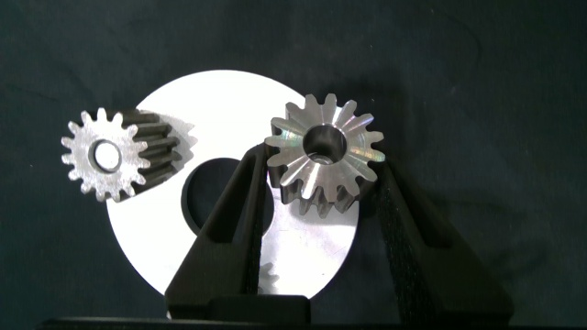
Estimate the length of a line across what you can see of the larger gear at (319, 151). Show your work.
Real size ≈ 4.0 cm
Opposite edges: (284, 118), (363, 193)
Apparent size = √((363 − 284)² + (193 − 118)²) = 109 px
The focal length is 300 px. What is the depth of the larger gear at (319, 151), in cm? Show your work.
Depth = focal length × real size ÷ apparent size = 300 × 4.0 ÷ 109 = 11.0 cm
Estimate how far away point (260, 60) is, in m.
0.150
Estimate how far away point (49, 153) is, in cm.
16.8
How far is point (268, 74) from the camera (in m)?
0.151
